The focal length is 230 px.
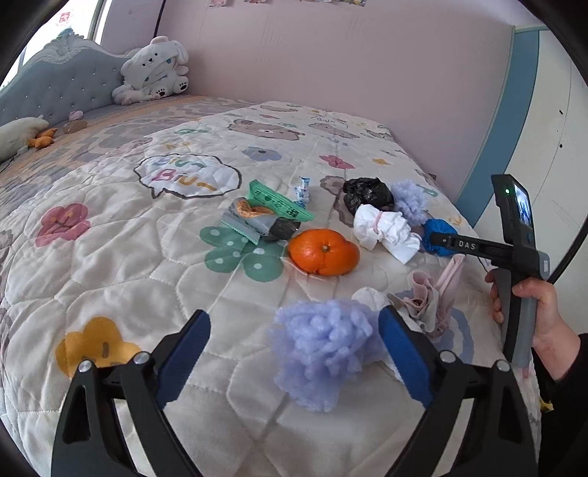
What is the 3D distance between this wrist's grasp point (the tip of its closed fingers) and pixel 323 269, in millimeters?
71

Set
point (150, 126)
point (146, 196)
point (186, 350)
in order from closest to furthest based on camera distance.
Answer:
point (186, 350)
point (146, 196)
point (150, 126)

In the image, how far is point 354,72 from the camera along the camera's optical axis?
1.16m

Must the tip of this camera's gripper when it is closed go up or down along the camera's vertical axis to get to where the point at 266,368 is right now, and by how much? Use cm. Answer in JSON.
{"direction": "down", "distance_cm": 3.5}

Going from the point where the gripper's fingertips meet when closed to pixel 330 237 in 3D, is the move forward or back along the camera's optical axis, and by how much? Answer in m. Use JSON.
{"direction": "forward", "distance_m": 0.066}

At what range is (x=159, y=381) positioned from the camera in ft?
0.18

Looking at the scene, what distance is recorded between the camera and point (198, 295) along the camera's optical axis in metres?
0.16

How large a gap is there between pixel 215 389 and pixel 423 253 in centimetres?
28.7

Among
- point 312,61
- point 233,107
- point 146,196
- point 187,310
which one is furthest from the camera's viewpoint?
point 312,61

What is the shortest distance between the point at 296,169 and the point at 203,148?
196 mm

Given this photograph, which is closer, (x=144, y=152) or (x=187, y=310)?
(x=187, y=310)

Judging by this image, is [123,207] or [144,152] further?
[144,152]

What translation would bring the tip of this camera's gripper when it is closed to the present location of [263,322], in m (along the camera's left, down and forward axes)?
(0.021, 0.017, 0.021)

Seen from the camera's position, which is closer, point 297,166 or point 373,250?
point 373,250

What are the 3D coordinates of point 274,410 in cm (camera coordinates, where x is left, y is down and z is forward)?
(1.0, 8.6, 9.8)

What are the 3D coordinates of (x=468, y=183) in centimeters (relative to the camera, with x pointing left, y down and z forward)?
(-135.4, -51.3, 130.9)

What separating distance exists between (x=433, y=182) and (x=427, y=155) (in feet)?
3.21

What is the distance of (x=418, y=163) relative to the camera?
1.43 metres

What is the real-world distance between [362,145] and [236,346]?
835 mm

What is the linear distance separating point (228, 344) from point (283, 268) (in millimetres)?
89

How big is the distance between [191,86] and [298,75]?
0.96m

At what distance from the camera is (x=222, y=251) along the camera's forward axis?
19.9 cm

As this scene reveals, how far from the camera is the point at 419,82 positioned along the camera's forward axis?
1.05m

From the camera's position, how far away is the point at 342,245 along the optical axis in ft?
0.64

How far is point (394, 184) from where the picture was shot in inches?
11.27

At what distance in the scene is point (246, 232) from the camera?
0.713ft

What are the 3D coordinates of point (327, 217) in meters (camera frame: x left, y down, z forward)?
(-0.042, -0.040, 0.282)
